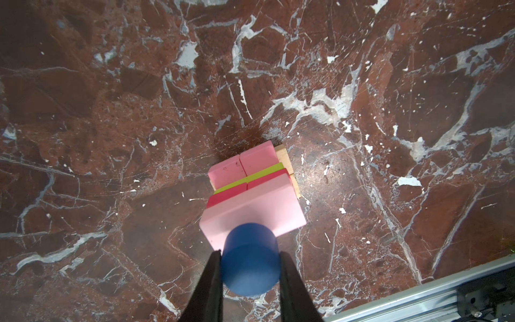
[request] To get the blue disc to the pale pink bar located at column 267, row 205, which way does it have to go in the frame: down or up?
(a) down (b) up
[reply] (b)
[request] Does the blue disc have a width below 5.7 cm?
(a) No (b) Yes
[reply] (b)
